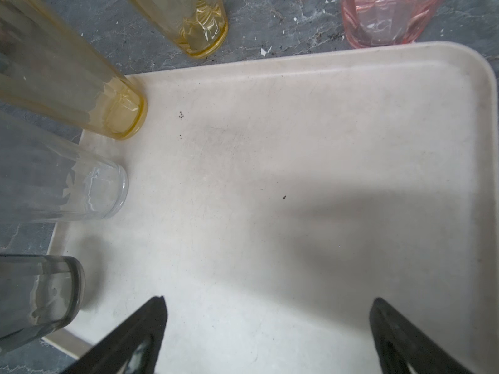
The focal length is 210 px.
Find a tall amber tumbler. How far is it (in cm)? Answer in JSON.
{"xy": [44, 72], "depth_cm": 15.8}
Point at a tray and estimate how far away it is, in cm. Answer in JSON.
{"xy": [315, 196], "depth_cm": 16.3}
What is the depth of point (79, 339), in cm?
20.4
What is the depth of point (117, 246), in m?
0.213
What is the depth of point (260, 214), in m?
0.174
